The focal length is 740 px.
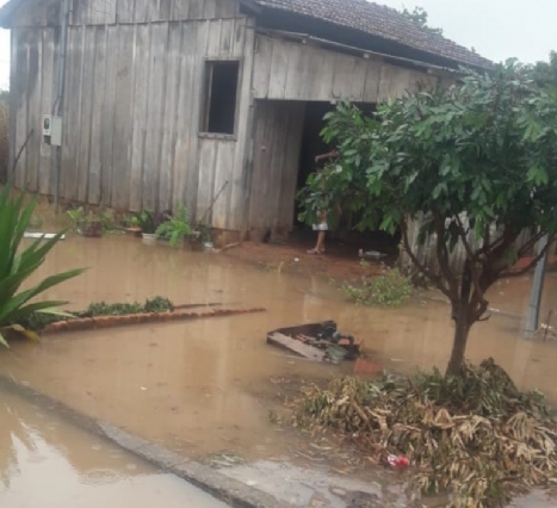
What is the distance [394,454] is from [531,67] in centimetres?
260

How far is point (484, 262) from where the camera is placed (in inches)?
210

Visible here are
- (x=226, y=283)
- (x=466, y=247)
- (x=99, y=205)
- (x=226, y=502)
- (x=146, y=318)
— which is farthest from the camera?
(x=99, y=205)

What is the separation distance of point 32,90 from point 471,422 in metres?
13.9

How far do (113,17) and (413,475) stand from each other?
12173 mm

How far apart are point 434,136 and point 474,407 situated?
184cm

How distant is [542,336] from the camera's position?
825cm

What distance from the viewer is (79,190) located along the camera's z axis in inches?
600

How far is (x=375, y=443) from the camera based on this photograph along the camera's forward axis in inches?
183

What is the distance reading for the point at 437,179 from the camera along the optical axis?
15.2 feet

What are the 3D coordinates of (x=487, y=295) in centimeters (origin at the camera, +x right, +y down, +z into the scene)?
(295, 58, 1049)

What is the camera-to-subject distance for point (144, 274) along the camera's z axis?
9949 mm

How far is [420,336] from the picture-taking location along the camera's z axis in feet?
25.5

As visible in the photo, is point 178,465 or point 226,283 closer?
point 178,465

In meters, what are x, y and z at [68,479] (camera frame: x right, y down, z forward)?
(-1.12, 1.20, 3.88)

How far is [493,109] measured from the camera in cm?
445

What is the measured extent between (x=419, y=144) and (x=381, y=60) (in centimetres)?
695

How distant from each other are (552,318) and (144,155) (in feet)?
26.2

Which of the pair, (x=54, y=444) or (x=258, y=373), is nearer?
(x=54, y=444)

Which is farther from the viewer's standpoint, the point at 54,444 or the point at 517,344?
the point at 517,344

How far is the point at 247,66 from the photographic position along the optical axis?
12.0 meters

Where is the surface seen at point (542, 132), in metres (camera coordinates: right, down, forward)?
(1.47, -0.67, 4.15)

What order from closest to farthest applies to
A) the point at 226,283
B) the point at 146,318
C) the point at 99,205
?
1. the point at 146,318
2. the point at 226,283
3. the point at 99,205
